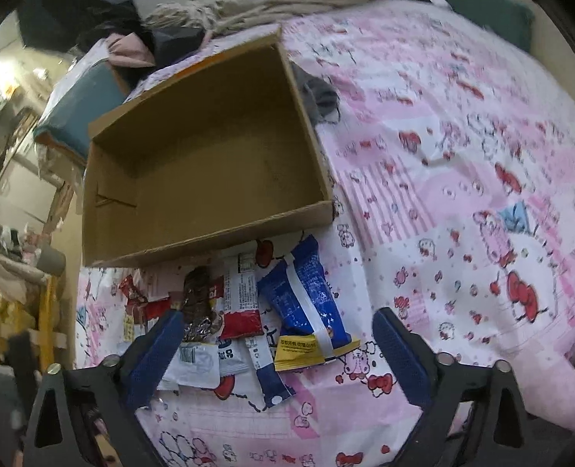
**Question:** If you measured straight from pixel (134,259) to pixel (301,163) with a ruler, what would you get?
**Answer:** around 212 millimeters

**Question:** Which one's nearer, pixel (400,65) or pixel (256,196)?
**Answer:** pixel (256,196)

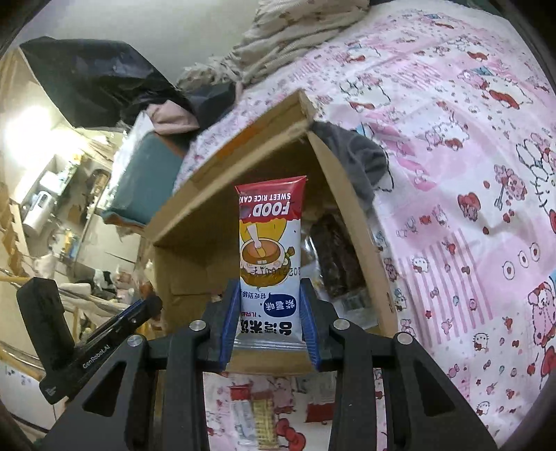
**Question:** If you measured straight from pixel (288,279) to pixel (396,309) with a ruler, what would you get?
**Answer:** around 152 millimeters

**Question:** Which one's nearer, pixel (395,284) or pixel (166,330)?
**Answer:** pixel (395,284)

